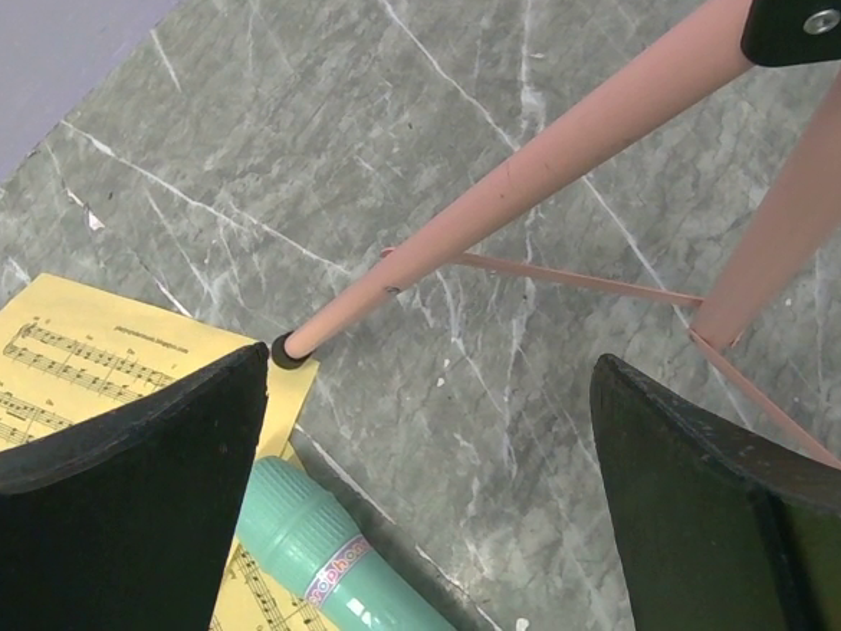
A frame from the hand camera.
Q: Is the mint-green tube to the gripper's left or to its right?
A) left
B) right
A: A
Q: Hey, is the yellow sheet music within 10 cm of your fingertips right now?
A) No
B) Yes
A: A
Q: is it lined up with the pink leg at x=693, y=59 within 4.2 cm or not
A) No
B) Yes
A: A
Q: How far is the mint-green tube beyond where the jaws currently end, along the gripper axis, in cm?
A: 0.7 cm
